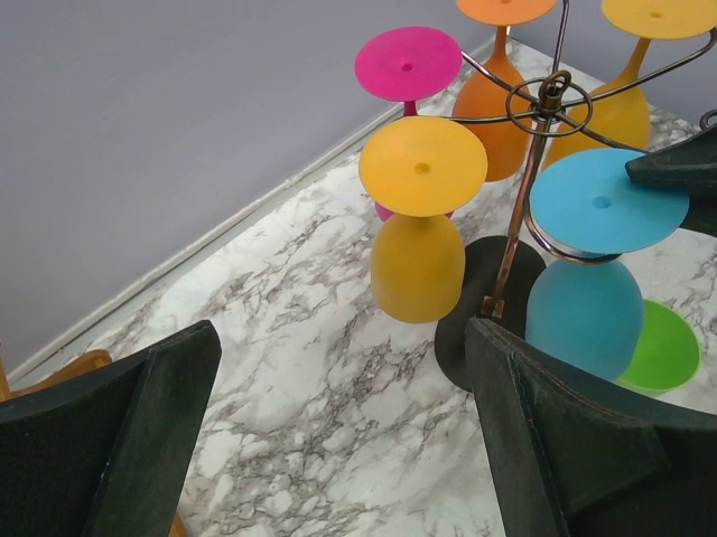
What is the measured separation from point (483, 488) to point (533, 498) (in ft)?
1.401

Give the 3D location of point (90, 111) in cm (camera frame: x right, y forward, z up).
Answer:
(-29.4, 46.9, 17.6)

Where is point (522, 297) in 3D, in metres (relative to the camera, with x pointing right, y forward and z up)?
(0.202, 0.554, -0.029)

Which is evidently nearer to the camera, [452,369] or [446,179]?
[446,179]

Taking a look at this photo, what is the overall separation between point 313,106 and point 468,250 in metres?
0.324

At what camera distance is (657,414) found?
67mm

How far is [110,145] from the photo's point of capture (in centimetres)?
50.6

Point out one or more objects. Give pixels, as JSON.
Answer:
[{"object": "wine glass rack", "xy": [519, 213]}, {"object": "frosted blue wine glass", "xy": [584, 319]}]

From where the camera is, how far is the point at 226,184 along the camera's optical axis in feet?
2.155

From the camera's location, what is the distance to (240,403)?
1.787 feet

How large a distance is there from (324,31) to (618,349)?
554 millimetres

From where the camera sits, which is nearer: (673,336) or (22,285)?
(673,336)

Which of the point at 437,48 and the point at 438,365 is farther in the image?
the point at 438,365

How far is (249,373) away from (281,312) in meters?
0.091

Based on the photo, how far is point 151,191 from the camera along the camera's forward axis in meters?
0.580

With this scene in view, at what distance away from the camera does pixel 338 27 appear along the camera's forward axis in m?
0.613

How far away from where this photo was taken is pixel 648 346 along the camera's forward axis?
1.255ft

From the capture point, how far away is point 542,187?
24.2 cm
